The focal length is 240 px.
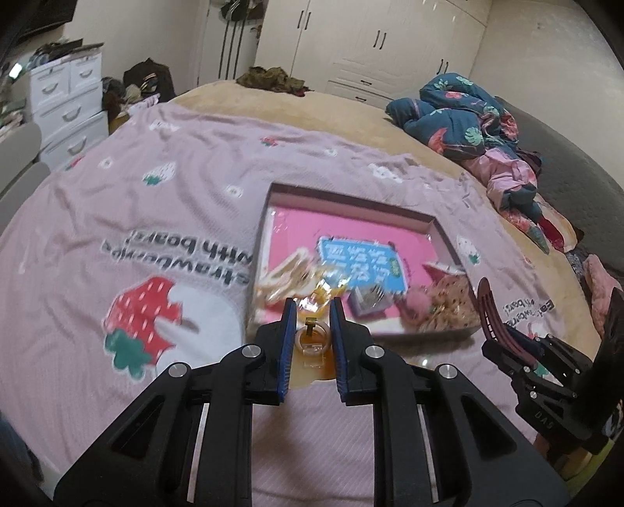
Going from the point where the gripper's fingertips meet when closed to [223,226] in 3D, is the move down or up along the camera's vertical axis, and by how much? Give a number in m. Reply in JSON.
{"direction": "up", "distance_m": 0.064}

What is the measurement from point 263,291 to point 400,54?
2842mm

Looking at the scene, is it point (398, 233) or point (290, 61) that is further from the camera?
point (290, 61)

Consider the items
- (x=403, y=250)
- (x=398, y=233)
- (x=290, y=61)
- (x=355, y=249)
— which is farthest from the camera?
(x=290, y=61)

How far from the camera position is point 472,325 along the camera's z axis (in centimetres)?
24.8

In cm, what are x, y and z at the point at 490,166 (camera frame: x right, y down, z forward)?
(81.3, -37.3, 82.4)

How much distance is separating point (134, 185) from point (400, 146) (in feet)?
2.969

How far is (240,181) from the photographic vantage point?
0.384m

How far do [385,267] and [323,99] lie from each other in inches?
50.02

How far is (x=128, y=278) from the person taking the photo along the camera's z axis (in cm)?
21.6

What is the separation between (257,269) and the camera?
0.259 m

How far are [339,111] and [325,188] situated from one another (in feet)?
2.852

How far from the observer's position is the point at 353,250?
33.8 cm

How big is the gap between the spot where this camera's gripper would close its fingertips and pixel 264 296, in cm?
12.6

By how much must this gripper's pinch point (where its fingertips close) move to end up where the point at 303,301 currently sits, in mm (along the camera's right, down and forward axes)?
(-8, 21, 118)

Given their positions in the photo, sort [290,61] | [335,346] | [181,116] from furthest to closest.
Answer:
[290,61] → [181,116] → [335,346]

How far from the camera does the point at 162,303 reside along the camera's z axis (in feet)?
0.693

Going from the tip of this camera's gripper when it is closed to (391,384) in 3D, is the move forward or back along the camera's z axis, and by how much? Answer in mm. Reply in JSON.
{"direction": "back", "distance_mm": 73}

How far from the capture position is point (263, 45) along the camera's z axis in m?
1.775

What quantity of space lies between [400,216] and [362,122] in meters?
0.810

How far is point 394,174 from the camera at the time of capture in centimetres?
56.9

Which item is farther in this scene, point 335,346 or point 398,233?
point 398,233

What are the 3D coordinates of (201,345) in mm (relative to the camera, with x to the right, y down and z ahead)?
(-105, 92, 197)

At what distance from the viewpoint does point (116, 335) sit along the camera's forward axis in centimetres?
16.6

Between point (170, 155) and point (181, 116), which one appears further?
point (181, 116)

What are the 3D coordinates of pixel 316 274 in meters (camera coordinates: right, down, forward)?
(0.005, 0.030, 0.275)

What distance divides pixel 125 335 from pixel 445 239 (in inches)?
18.76
